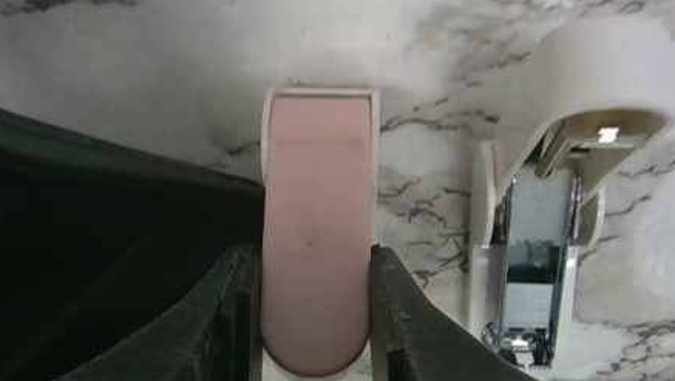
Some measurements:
Along the camera's viewing axis, the spot at pixel (440,153) is 6.9 inches out.
Seen from the camera, the spot at pixel (451,68) lies at a depth of 6.7 inches.
The distance from the camera to the spot at pixel (234,73) comes out to 6.9 inches.
The camera sees the spot at pixel (178,65) at a depth of 6.9 inches.
The nearer to the camera, of the spot at pixel (569,369) and the spot at pixel (454,355), is the spot at pixel (454,355).
